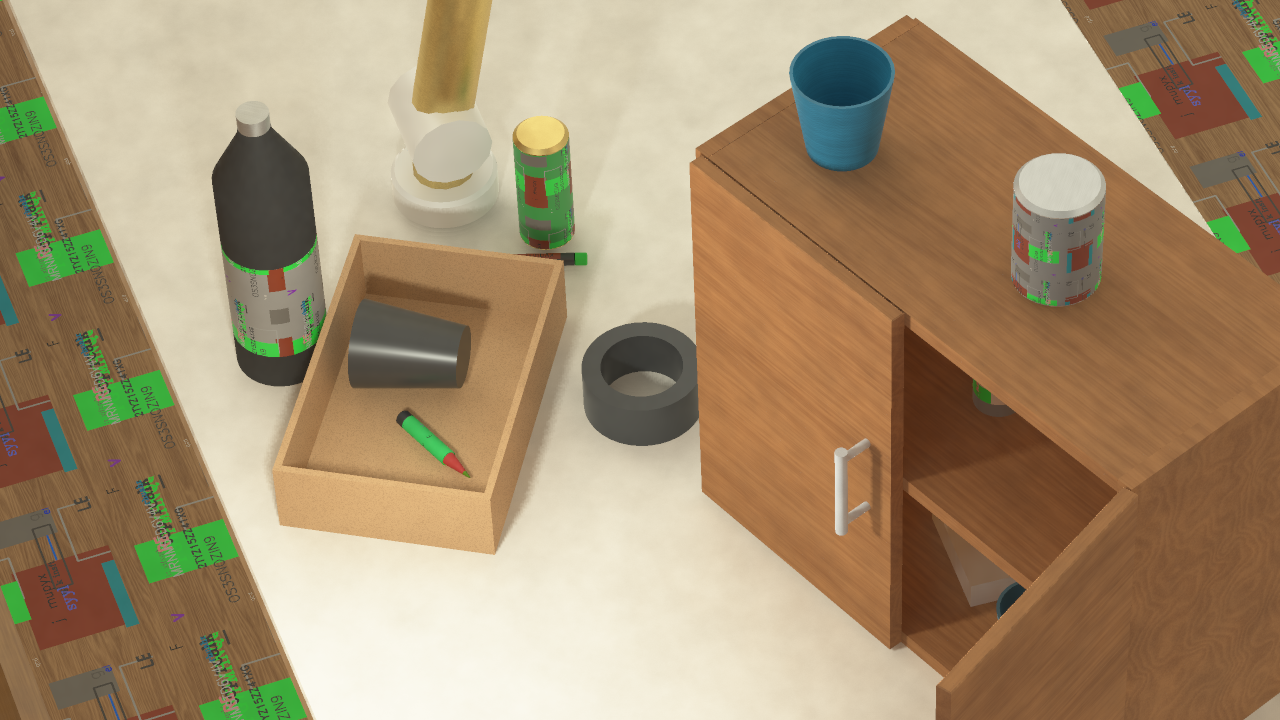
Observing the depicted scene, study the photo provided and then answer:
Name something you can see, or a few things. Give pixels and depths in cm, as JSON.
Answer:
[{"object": "bottle", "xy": [269, 250], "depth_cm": 428.0}, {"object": "cup", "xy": [842, 99], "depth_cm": 400.5}]

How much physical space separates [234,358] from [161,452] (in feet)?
3.781

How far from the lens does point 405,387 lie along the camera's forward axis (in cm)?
436.8

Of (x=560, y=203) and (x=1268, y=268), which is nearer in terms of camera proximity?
(x=560, y=203)

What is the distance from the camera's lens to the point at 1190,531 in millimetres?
3836

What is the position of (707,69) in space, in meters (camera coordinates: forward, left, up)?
(4.683, -0.067, 0.286)

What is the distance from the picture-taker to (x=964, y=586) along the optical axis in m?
4.186

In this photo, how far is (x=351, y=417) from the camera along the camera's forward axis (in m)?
4.378

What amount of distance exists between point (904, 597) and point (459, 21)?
2.250 ft

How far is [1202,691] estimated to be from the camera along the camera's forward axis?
4.017m

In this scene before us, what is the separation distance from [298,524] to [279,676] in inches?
42.09

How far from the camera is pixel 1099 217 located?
380.9 centimetres

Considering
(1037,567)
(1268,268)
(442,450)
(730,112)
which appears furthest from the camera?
(1268,268)

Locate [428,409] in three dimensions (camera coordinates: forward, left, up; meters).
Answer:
(4.381, 0.195, -0.046)

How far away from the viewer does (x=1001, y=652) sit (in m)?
3.640

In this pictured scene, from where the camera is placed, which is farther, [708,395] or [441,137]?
[441,137]

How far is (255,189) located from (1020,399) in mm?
803

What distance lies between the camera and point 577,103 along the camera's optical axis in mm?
4656
